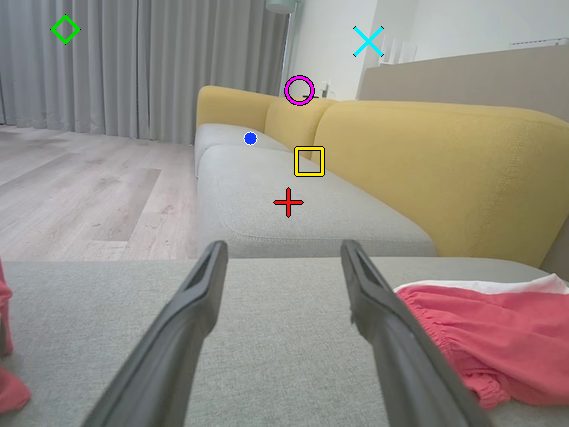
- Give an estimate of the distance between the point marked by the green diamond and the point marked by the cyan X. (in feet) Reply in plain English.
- They're about 9.3 feet apart.
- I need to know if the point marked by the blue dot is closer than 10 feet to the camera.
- Yes
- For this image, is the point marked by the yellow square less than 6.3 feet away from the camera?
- Yes
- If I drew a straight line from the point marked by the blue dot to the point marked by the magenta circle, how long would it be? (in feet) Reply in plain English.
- That's roughly 3.8 feet.
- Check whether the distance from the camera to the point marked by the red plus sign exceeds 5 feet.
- No
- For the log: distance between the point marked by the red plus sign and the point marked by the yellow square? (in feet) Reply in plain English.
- They're about 2.4 feet apart.
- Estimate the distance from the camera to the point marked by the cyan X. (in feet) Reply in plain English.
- It's roughly 5.7 feet from the lens.
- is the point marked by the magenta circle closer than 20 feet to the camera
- Yes
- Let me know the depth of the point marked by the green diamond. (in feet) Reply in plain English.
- Approximately 8.9 feet.
